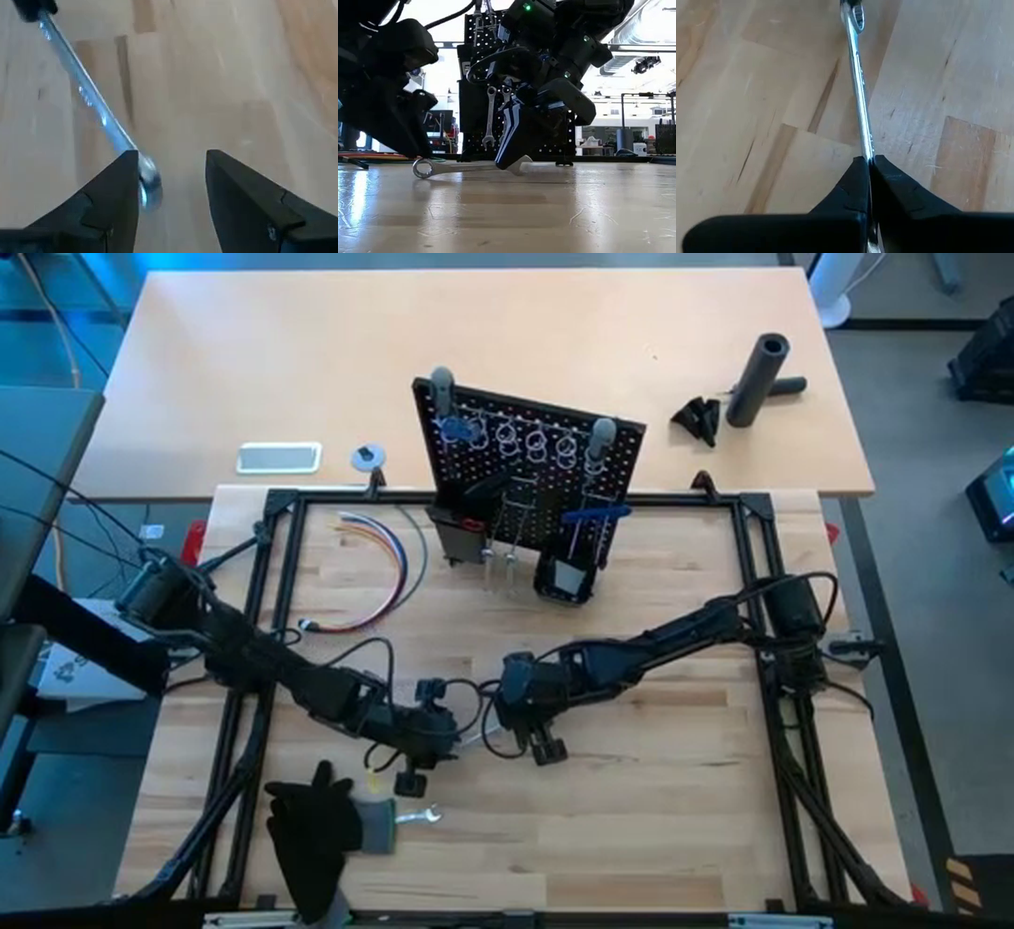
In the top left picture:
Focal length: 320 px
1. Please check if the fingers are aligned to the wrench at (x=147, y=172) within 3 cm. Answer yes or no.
yes
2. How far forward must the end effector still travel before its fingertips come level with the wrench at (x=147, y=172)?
1.8 cm
